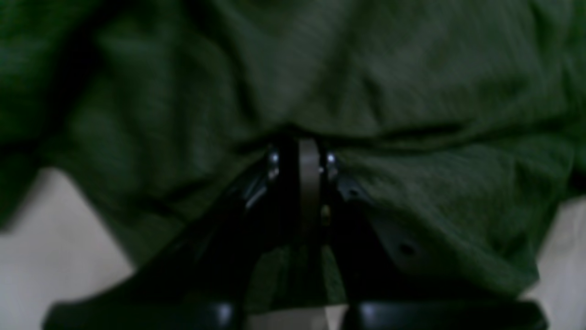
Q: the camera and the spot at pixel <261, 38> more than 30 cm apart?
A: No.
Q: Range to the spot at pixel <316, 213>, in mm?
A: Its depth is about 98 mm.
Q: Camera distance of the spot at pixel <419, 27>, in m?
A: Around 0.131 m.
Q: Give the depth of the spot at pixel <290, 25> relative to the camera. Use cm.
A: Maybe 11.7 cm.
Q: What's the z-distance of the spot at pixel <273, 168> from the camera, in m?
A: Somewhere near 0.095 m.
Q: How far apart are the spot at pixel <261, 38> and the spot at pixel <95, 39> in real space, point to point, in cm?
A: roughly 7.0 cm
